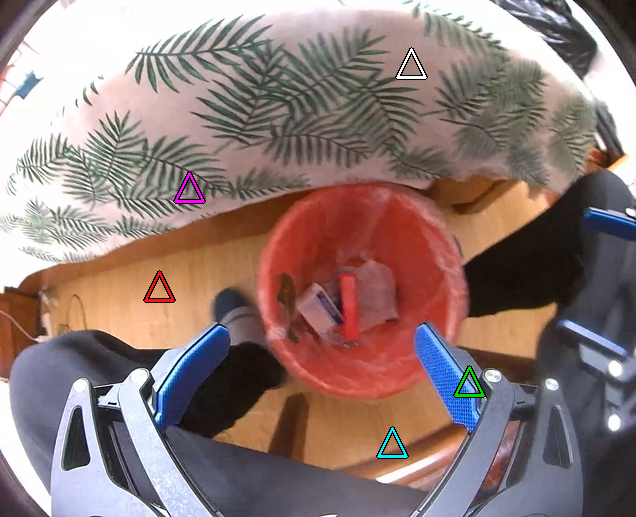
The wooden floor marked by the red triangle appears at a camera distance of 60 centimeters.
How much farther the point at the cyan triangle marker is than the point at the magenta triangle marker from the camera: 26 centimeters.
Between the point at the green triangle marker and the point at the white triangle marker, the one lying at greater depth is the point at the white triangle marker.
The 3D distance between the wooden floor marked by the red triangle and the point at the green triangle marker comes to 73 centimeters.
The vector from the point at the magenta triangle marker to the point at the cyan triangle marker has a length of 72 centimeters.
